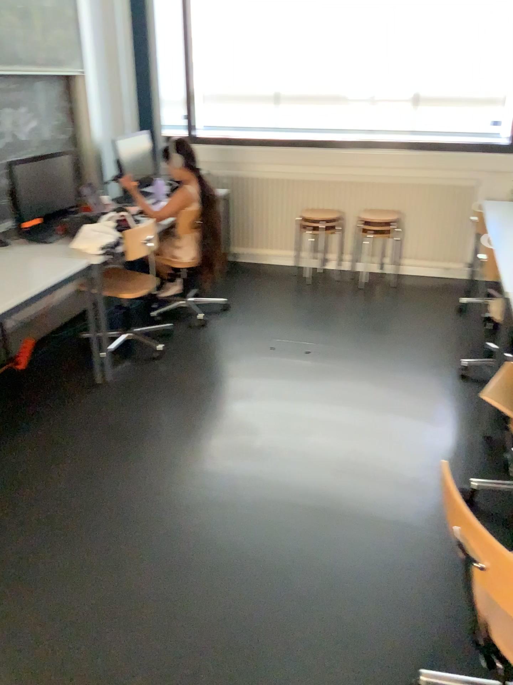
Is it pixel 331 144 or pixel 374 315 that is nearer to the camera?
pixel 374 315

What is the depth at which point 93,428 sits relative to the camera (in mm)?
2838

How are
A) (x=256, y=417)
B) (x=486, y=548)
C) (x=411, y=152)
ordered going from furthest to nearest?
1. (x=411, y=152)
2. (x=256, y=417)
3. (x=486, y=548)

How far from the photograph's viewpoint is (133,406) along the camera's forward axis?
3.03 metres

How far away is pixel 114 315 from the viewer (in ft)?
11.7

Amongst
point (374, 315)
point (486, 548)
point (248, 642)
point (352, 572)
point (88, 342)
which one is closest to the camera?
point (486, 548)

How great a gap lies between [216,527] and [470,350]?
7.21ft

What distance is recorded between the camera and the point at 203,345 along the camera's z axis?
3742 millimetres

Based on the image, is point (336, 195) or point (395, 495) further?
point (336, 195)

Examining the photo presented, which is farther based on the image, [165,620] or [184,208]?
[184,208]

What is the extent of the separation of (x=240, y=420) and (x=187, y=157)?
1.83 meters

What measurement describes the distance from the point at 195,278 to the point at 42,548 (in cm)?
229

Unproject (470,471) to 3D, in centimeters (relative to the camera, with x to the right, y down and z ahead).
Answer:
(94, 59, 248)

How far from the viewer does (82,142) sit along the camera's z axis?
403 centimetres

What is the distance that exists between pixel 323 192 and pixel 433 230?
3.25 ft

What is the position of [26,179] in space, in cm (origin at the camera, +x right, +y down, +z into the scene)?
(-133, -91, 331)

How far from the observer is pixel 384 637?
1.77 m

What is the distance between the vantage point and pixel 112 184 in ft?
13.7

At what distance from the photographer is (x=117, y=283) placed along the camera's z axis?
338 cm

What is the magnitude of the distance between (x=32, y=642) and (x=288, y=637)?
2.60 ft

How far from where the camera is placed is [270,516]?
2268mm

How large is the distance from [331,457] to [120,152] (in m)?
2.77

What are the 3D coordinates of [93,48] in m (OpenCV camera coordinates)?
(-1.09, -1.94, 3.84)
